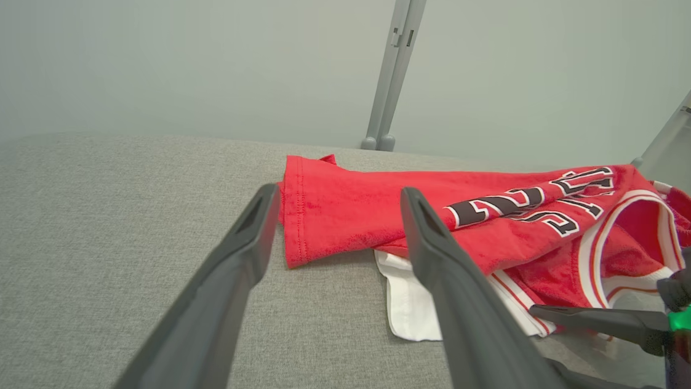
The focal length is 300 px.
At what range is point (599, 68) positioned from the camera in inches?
30.02

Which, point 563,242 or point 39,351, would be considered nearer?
point 39,351

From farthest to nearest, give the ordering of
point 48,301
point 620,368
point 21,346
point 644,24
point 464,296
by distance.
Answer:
point 644,24 > point 620,368 > point 48,301 > point 21,346 > point 464,296

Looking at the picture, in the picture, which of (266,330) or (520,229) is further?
(520,229)

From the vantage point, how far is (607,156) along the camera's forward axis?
3.146 feet

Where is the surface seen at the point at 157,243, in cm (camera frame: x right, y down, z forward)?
(-15.1, 4.0, 23.4)

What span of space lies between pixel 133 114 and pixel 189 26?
232 millimetres

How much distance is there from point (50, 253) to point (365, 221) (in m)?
0.244

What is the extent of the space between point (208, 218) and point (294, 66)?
456 mm

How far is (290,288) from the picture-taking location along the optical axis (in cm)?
22.5

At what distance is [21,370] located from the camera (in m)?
0.153

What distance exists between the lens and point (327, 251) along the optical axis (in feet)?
0.767

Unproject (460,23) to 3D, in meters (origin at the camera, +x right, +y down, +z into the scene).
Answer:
(0.249, -0.371, 0.635)

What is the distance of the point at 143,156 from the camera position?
0.328 m

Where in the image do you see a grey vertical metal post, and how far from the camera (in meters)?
[391, 59], 0.646 meters

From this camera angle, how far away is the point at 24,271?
196 mm

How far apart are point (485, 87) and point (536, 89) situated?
0.488 ft

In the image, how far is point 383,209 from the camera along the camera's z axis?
268 mm
